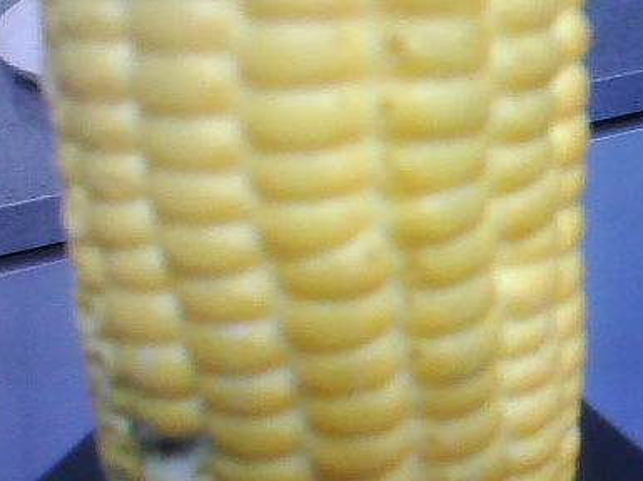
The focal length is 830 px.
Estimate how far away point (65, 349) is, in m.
0.685
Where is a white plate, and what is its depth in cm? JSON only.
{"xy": [15, 32], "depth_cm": 72.4}
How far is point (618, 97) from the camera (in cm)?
70.9
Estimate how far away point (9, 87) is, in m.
0.706
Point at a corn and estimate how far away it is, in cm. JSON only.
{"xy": [316, 82], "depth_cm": 6.5}
